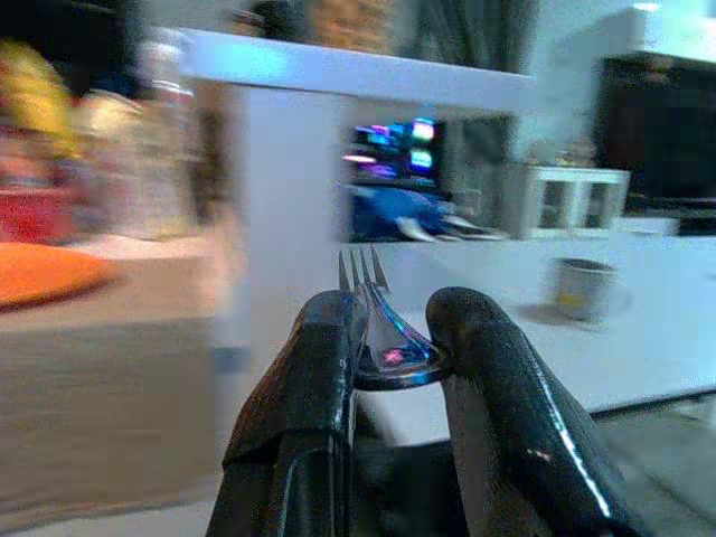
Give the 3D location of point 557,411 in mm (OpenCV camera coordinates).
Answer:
(27, 20, 61)

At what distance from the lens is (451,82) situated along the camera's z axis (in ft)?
1.51

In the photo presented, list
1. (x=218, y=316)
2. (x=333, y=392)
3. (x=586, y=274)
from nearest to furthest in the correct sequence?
(x=333, y=392)
(x=218, y=316)
(x=586, y=274)

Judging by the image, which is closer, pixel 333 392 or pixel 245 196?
pixel 333 392

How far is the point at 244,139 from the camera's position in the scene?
1.317 feet

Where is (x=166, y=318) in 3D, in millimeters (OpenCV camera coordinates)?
(-179, 48, 416)

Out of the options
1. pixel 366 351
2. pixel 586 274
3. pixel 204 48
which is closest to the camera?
pixel 366 351

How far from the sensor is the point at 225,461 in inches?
2.49

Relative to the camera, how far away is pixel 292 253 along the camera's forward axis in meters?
0.44

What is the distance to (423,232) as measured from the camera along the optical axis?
3.850ft

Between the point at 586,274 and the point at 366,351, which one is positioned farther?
the point at 586,274

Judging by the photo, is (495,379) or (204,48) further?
(204,48)

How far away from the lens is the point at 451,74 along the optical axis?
460 mm

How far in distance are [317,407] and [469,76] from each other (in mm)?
475

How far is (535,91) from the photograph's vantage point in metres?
0.50

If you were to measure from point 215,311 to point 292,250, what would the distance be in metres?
0.09

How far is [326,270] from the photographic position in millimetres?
451

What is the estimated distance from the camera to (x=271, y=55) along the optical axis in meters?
0.39

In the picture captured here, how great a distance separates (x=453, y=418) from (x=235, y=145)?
1.200 ft

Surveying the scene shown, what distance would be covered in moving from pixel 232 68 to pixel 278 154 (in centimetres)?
8.0

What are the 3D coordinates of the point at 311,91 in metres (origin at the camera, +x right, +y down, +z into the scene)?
(-0.045, -0.159, 0.413)

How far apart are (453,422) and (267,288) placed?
1.204ft
